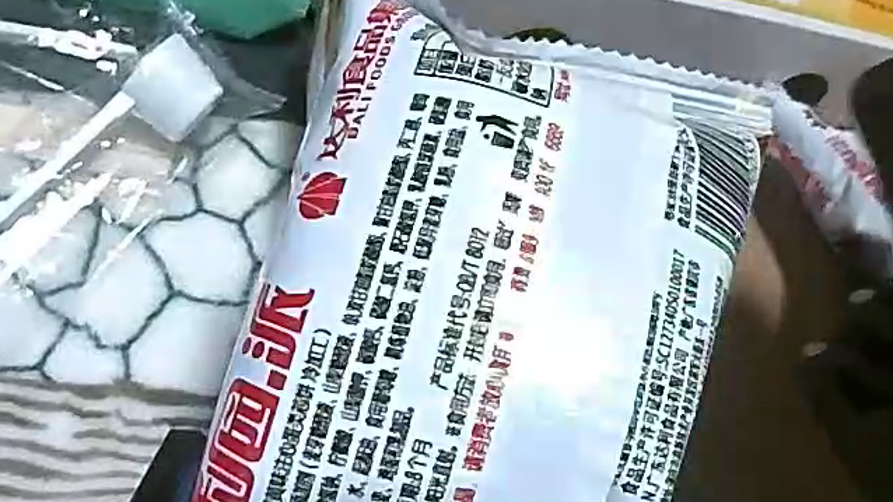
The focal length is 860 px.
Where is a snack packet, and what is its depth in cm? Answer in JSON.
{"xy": [472, 358], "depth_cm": 9.5}
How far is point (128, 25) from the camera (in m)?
0.267
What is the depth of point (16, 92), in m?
0.248
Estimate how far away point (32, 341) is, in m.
0.214
